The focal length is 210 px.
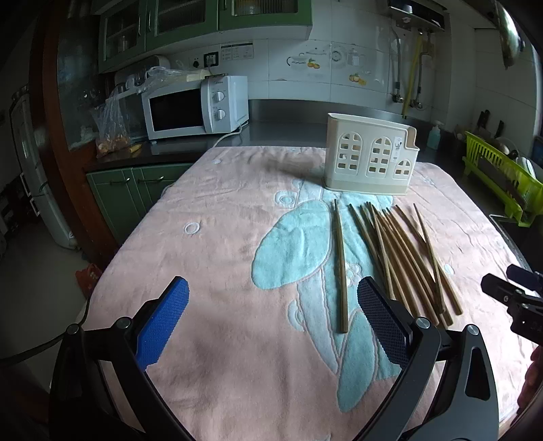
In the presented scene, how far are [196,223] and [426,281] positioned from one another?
35.4cm

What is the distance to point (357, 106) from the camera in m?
0.955

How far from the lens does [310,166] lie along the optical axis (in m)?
0.495

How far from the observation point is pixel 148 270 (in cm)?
23.9

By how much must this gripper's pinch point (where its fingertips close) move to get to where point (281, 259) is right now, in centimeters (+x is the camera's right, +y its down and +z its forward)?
(1.1, 1.6, 13.2)

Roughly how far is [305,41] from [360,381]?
1248mm

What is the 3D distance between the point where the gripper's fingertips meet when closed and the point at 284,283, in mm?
111

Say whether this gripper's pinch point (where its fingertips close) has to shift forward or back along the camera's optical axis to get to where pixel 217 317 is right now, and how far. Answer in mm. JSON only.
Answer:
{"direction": "forward", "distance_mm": 65}

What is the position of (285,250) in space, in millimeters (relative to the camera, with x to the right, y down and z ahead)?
(15, 42, 275)

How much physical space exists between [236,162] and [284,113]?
2.250 feet

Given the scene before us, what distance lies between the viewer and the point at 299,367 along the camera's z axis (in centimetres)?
15.5

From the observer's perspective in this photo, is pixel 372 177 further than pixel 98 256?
No

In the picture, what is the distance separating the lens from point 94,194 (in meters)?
0.819

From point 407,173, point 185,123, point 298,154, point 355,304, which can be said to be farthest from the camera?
point 185,123

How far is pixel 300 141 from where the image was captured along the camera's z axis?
0.703m

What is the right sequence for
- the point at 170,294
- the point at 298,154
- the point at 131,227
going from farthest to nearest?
the point at 131,227
the point at 298,154
the point at 170,294

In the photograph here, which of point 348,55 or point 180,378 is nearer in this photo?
point 180,378

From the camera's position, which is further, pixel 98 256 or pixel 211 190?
pixel 98 256

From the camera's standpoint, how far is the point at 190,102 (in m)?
0.711

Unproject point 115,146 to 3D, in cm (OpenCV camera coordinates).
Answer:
(-80.0, -37.0, 79.1)

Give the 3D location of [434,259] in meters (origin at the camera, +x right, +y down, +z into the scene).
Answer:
(0.231, 0.057, 0.230)

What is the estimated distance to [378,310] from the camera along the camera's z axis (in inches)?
3.19

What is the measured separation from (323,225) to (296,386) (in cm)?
23.2

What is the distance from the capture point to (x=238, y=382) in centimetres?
14.2

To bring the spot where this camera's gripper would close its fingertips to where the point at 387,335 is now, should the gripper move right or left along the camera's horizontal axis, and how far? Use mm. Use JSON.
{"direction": "right", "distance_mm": 48}

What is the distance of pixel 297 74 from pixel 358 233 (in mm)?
988

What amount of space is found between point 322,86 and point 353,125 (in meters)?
0.828
